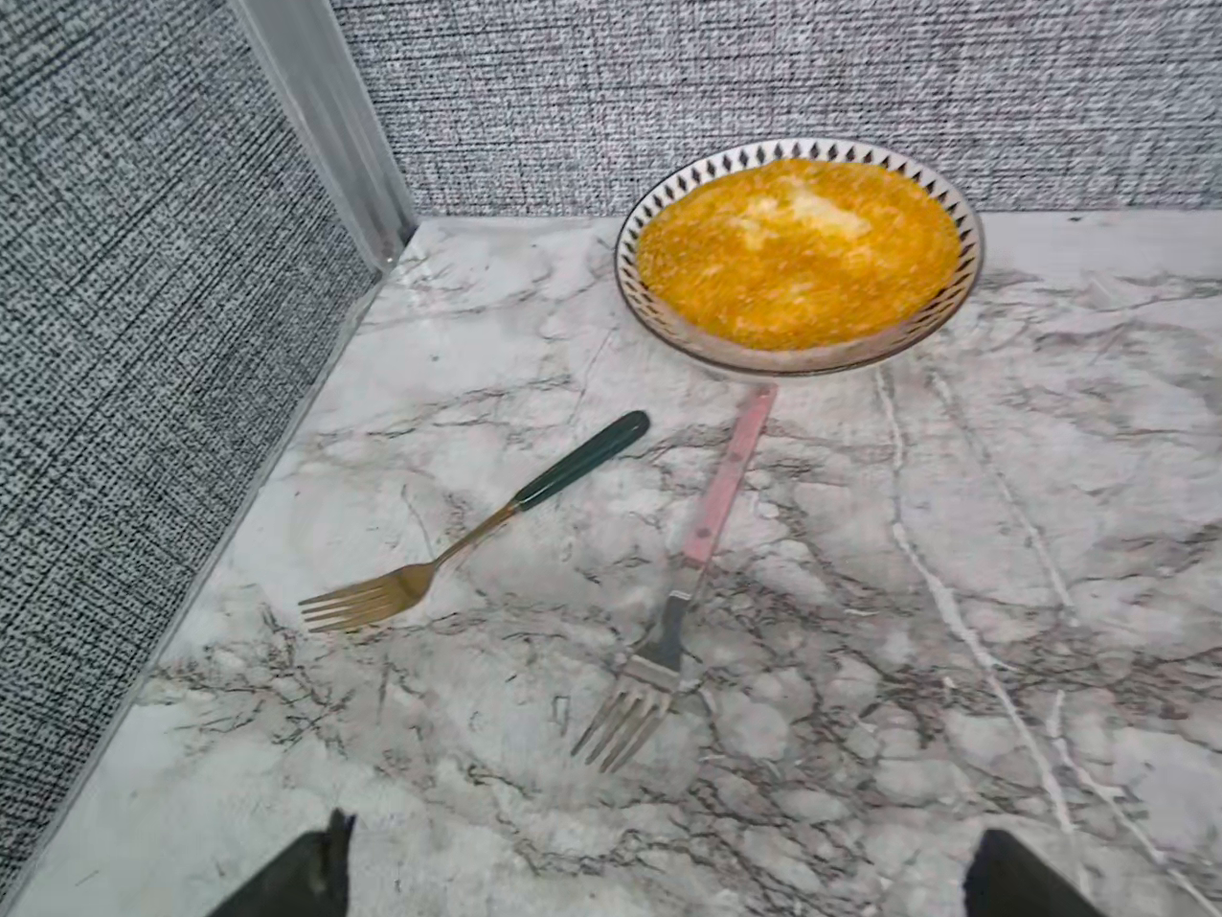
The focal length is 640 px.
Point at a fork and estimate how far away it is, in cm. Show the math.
Position in the image: (354, 607)
Opposite edges: (309, 630), (623, 450)
Size in pixels = √((623 − 309)² + (630 − 450)²) = 362 px
Actual size ≈ 17.4 cm
Distance = focal length × actual size / size in pixels = 640 × 17.4 / 362 = 30.8 cm
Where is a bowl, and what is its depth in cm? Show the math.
Position in the image: (712, 351)
Opposite edges: (615, 269), (983, 244)
Size in pixels = √((983 − 615)² + (269 − 244)²) = 369 px
Actual size ≈ 20.0 cm
Distance = focal length × actual size / size in pixels = 640 × 20.0 / 369 = 34.7 cm
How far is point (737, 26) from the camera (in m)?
0.41
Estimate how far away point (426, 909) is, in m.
0.24
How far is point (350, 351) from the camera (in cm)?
41.5
